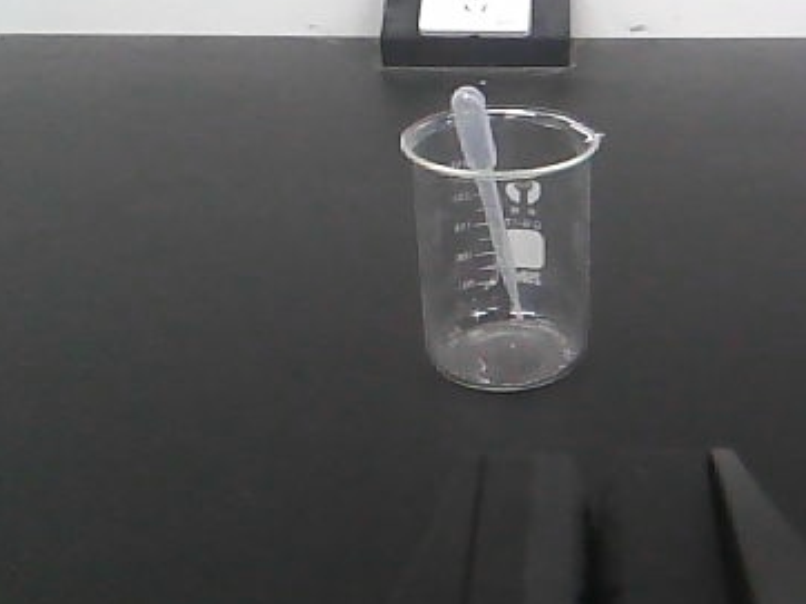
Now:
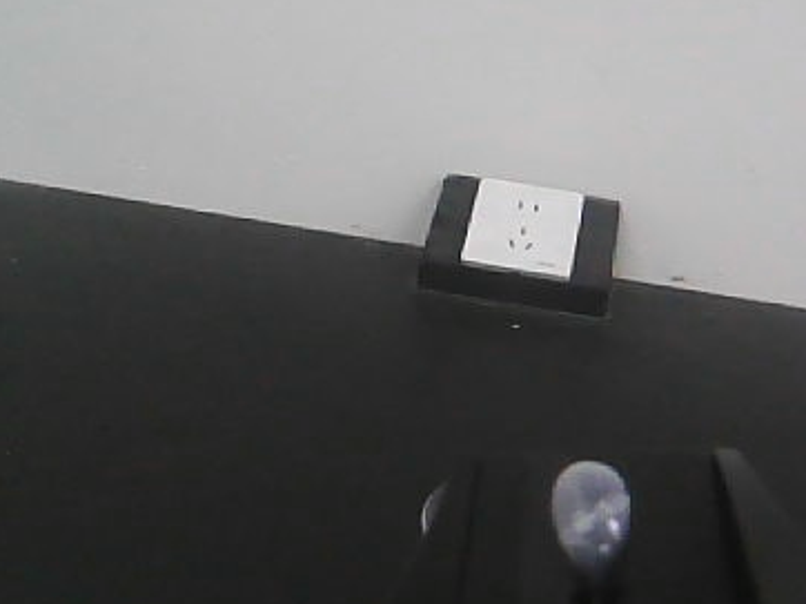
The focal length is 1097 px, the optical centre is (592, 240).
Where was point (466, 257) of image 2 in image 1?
[424, 27]
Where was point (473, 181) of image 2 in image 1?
out of view
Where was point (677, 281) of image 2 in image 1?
[638, 31]
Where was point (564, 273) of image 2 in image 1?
[523, 28]
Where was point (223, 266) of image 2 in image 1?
[187, 71]
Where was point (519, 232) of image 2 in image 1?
out of view
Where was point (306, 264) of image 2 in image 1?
[268, 61]
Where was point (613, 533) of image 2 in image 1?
moved
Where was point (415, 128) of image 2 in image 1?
out of view
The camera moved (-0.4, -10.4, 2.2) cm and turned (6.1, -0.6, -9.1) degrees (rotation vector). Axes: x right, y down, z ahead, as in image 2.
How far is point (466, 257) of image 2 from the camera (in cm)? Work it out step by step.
Same point in image 1: (424, 27)
Lens distortion: small
With the camera's turn undone = (424, 27) rotated by (-6.1, 0.6, 9.1) degrees = (464, 123)
Shift in y = 123 − 257 = -134 px
Pixels from centre = 123 − 240 = -117 px
Depth = (focal length × move down − pixels from centre × move ahead) ÷ shift = (1097 × (-10.4) − (-117) × 2.2) ÷ (-134) = (-11408.8 − (-257.4)) ÷ (-134) = -11151.4 ÷ (-134) = 83.2 cm
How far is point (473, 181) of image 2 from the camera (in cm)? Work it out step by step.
Same point in image 1: out of view, so can't triangulate
Depth ≈ 89.7 cm
